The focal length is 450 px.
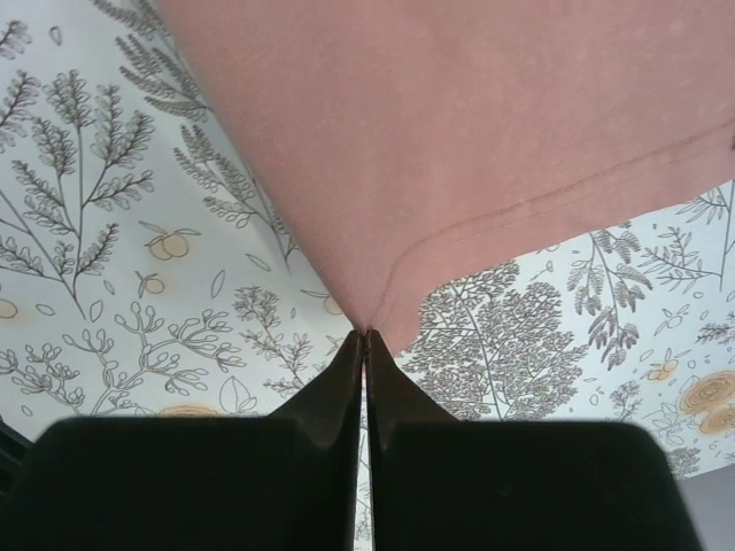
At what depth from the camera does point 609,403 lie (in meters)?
0.265

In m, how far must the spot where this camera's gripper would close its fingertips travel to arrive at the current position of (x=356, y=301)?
0.033

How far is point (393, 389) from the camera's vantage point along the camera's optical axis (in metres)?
0.093

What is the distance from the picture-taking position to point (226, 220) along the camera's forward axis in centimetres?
15.8

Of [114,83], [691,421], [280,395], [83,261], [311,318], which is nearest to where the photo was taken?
[114,83]

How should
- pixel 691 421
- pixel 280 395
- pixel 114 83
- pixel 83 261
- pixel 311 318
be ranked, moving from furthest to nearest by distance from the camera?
1. pixel 691 421
2. pixel 280 395
3. pixel 311 318
4. pixel 83 261
5. pixel 114 83

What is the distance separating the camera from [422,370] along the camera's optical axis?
221mm

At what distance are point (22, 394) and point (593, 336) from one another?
0.868 ft

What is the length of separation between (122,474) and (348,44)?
0.422 feet

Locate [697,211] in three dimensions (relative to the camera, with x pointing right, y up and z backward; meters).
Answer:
(0.139, 0.029, -0.189)

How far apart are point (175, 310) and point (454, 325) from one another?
0.119 m

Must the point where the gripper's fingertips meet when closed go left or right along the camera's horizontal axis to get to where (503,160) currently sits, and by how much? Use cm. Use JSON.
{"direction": "right", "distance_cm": 5.0}

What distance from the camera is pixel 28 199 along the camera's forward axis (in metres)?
0.143

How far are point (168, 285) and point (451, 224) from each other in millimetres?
110

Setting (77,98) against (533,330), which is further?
(533,330)

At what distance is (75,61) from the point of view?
0.123 m

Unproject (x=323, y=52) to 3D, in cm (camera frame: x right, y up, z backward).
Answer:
(-1.3, 6.6, -13.0)

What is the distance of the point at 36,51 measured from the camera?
120mm

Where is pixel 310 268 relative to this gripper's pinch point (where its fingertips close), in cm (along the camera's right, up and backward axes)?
(-2.1, 2.4, -2.6)

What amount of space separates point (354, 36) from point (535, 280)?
125mm

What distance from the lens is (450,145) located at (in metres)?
0.153

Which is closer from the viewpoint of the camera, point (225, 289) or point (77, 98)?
point (77, 98)

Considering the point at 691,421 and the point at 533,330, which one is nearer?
the point at 533,330

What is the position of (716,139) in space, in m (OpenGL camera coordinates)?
(0.129, 0.052, -0.165)

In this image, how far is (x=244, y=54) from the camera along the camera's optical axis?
0.127 metres

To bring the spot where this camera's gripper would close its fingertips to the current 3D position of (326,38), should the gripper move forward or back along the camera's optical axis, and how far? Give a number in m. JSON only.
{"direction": "back", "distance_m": 0.021}

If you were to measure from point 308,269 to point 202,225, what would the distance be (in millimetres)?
42
